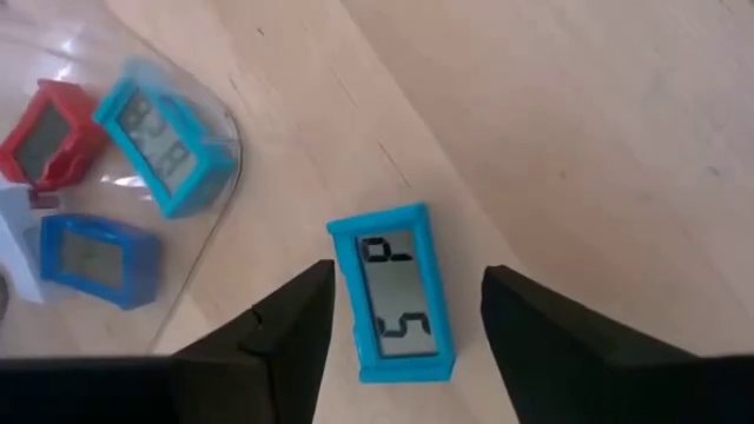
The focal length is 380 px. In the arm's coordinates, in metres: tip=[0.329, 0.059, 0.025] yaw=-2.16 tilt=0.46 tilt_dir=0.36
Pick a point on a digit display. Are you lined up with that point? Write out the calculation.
Digit display: at (385, 249)
Going straight down, the gripper lands at: (432, 255)
Offset right in the image: about -0.016 m
Offset up in the image: about 0.001 m
Image right, in the arm's axes = (cos(yaw), sin(yaw)) = (cos(-2.16), sin(-2.16)) = (-0.556, -0.831)
Image up, in the arm's axes = (-sin(yaw), cos(yaw)) = (0.831, -0.556)
Move = offset right * image right + offset up * image up = -0.016 * (-0.556, -0.831) + 0.001 * (0.831, -0.556) = (0.010, 0.013) m
New position = tip + move = (0.329, 0.059) + (0.010, 0.013) = (0.339, 0.072) m
Distance to move = sqrt(0.010^2 + 0.013^2) = 0.016 m
Lined up (within 0.02 m)? 0.016 < 0.02, so yes
